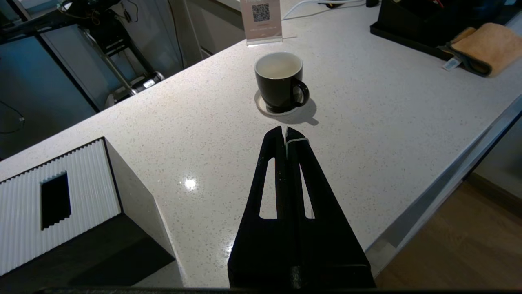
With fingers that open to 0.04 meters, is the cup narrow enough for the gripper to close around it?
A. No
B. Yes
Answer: A.
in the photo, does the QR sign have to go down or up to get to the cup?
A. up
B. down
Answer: B.
